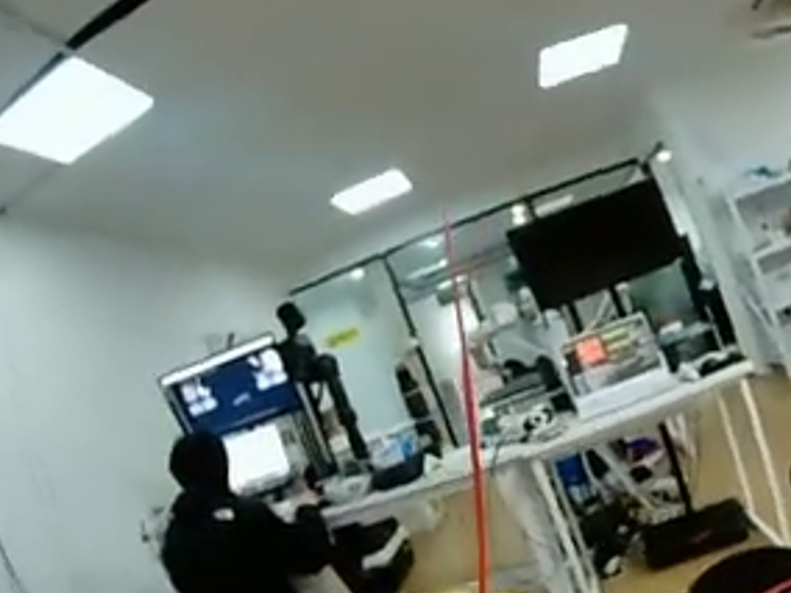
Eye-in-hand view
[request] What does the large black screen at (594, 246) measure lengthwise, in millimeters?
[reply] 584 mm
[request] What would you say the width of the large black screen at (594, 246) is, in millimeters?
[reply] 318 mm
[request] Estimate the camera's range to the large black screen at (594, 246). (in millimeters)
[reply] 2158 mm
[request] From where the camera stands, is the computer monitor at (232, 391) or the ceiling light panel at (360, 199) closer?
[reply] the computer monitor
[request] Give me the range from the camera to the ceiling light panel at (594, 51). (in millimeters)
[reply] 3437 mm
